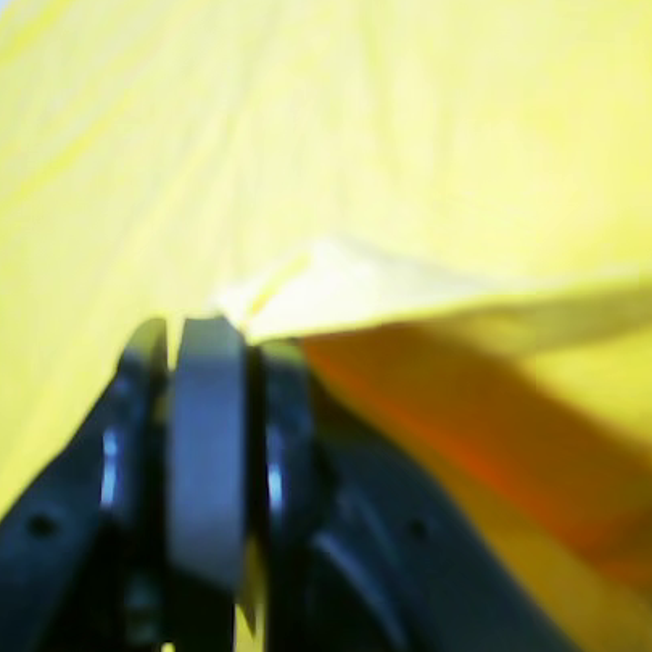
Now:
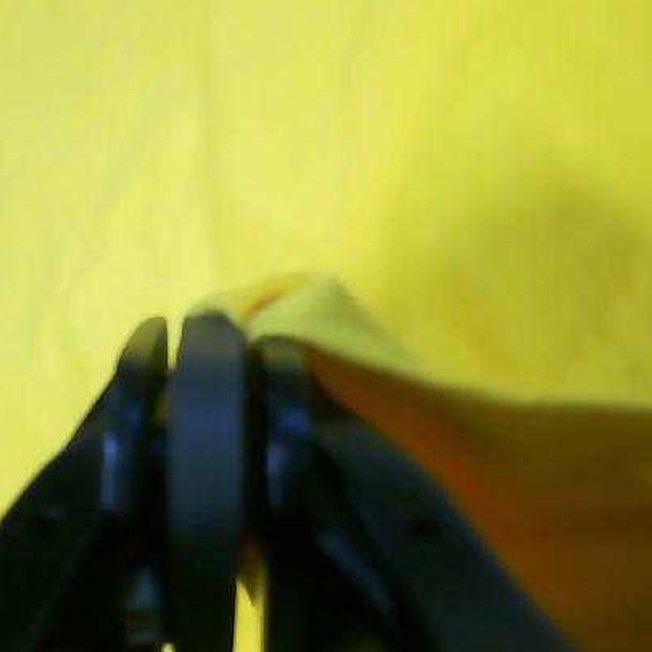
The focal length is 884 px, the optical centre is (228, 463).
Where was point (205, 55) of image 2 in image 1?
out of view
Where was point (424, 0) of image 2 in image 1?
out of view
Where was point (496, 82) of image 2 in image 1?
out of view
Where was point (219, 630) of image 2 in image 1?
on the gripper
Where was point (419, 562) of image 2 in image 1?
on the gripper
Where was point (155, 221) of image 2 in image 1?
out of view
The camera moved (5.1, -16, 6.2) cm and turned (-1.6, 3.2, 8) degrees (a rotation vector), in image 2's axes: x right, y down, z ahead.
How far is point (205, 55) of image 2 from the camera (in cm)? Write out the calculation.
In image 1: out of view, so can't triangulate
Depth by eye ≈ 24.0 cm
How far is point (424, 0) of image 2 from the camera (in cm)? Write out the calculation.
In image 1: out of view, so can't triangulate
Depth by eye ≈ 19.0 cm
